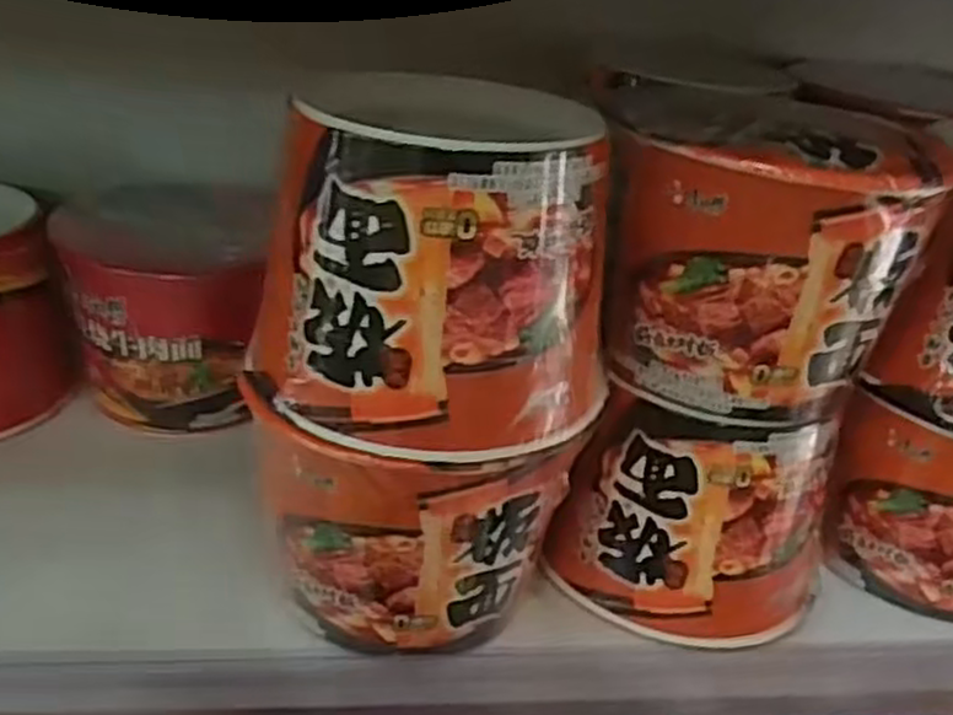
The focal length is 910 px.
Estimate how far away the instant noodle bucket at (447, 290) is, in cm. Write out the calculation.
Edge pixels: (430, 74), (432, 463)
Actual size ≈ 14.3 cm
Size in the image = √((432 - 430)² + (463 - 74)²) = 389 px
Distance from the camera = focal length · actual size / size in the image = 910 · 14.3 / 389 = 33.5 cm
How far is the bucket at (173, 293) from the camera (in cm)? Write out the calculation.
Edge pixels: (159, 183), (159, 432)
Actual size ≈ 13.8 cm
Size in the image = 432 - 183 = 249 px
Distance from the camera = focal length · actual size / size in the image = 910 · 13.8 / 249 = 50.4 cm
